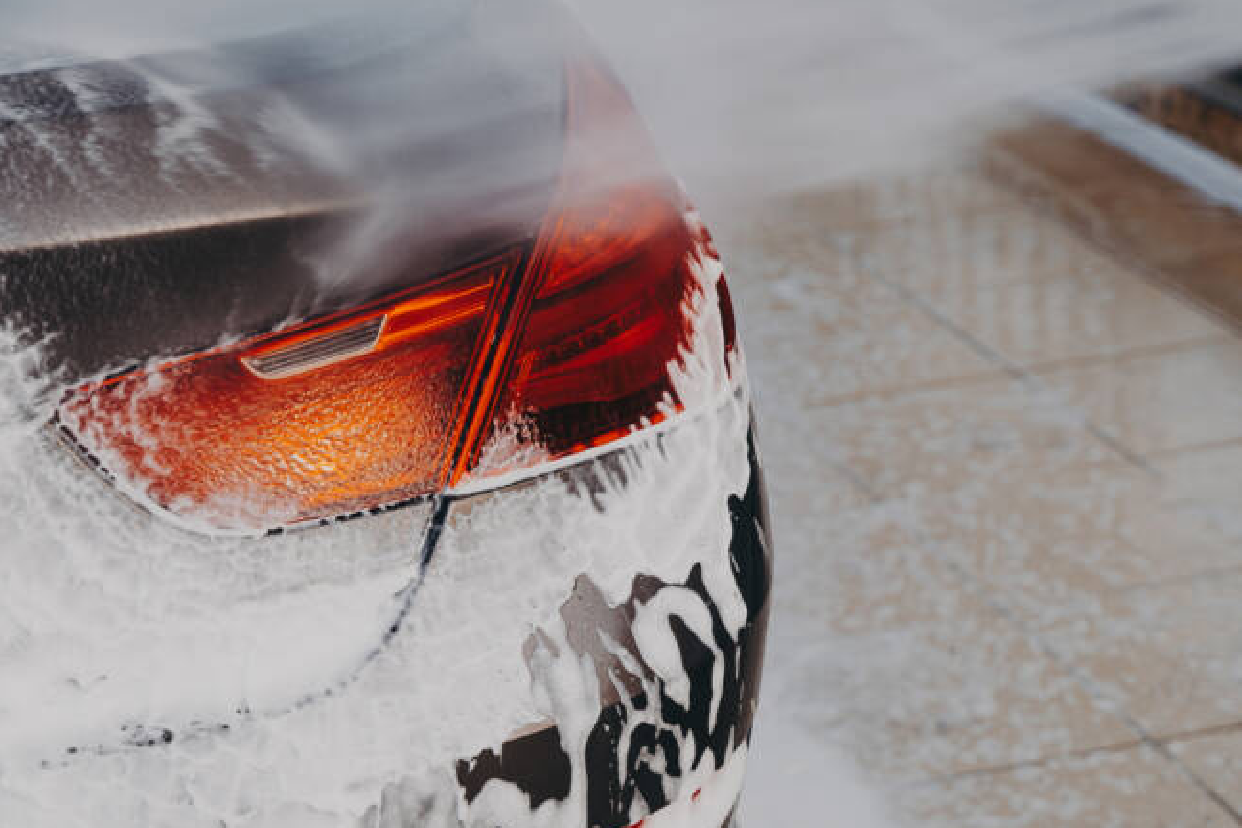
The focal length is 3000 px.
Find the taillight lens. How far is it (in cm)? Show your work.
Location: (436, 363)
Edges: (131, 489), (712, 248)
Span in pixels = √((712 - 131)² + (489 - 248)²) = 629 px
Actual span ≈ 44.0 cm
Distance = focal length · actual span / span in pixels = 3000 · 44.0 / 629 = 209.9 cm
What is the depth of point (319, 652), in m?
2.053
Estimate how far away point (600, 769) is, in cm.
211.8
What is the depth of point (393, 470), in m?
2.089
